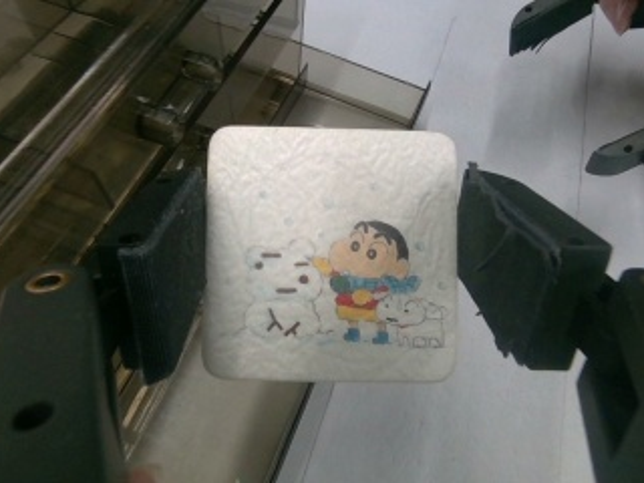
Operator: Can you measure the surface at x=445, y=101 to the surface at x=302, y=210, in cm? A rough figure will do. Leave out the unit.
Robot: 21
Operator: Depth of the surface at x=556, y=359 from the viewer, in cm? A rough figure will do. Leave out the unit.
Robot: 8
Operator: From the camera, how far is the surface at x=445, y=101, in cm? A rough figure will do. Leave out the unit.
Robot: 27
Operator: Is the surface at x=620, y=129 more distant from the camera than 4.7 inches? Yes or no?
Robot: yes
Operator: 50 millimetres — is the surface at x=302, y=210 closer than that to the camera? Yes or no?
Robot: no
